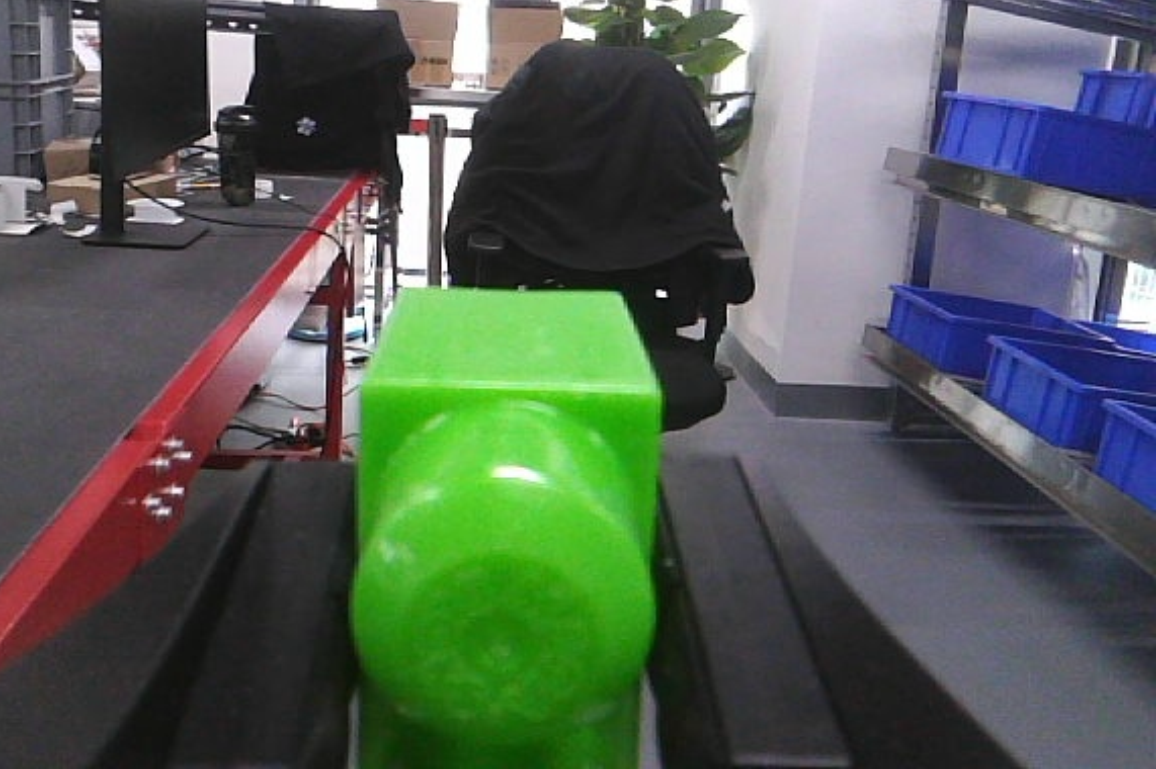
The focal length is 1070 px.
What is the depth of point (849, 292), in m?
2.929
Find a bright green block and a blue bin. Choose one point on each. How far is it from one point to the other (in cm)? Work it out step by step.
Bright green block: at (511, 405), depth ≈ 9.6 cm
Blue bin: at (1049, 385), depth ≈ 216.3 cm
Gap in the image plane ≈ 114.8 cm
Depth gap = 216.3 - 9.6 = 206.7 cm
Total distance = sqrt(gap in the image plane^2 + depth gap^2) = sqrt(114.8^2 + 206.7^2) = 236.4 cm
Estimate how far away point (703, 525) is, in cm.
9.7
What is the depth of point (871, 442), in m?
2.862
